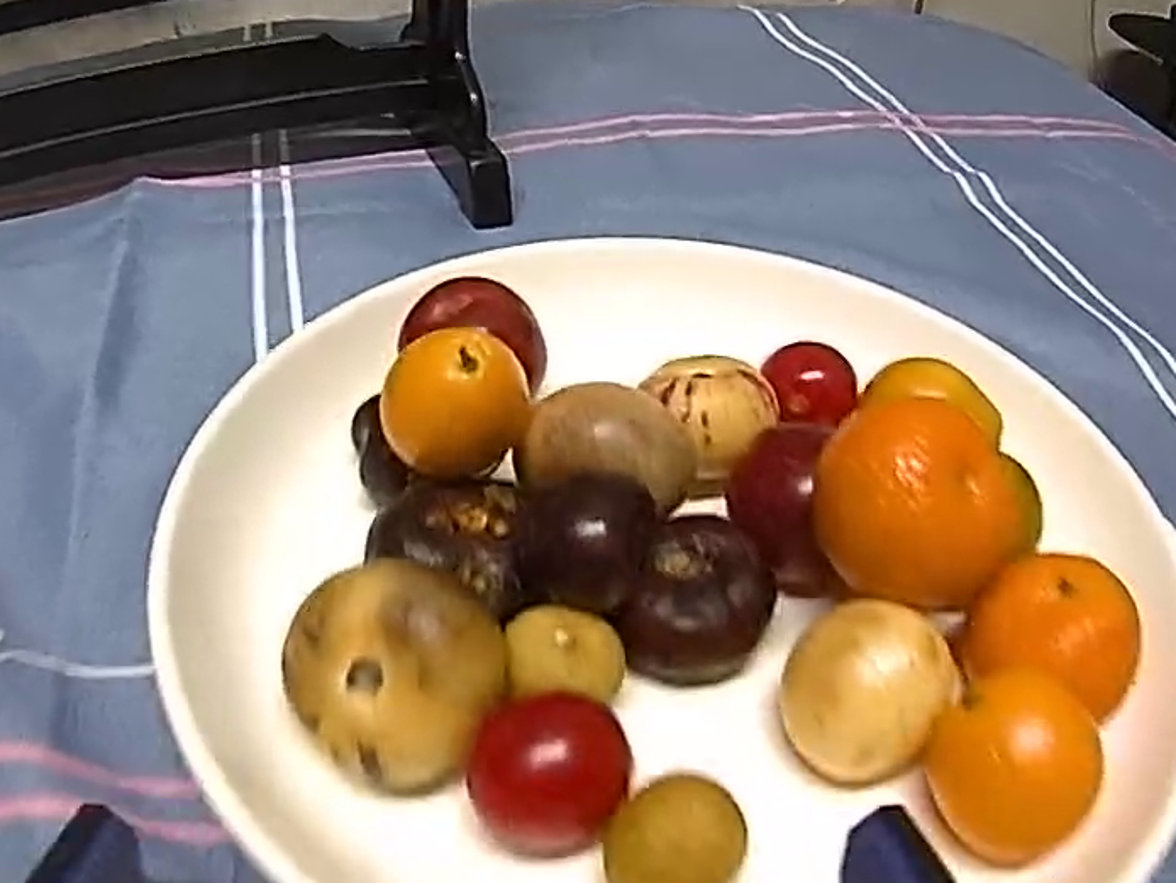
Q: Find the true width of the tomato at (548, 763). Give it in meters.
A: About 0.031 meters across.
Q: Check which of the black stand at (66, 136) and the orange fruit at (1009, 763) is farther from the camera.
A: The black stand is the more distant one.
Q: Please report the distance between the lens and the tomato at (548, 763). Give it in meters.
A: I'd estimate 0.192 meters.
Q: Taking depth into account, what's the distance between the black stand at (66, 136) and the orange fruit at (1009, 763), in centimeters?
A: Somewhere around 41.9 centimeters.
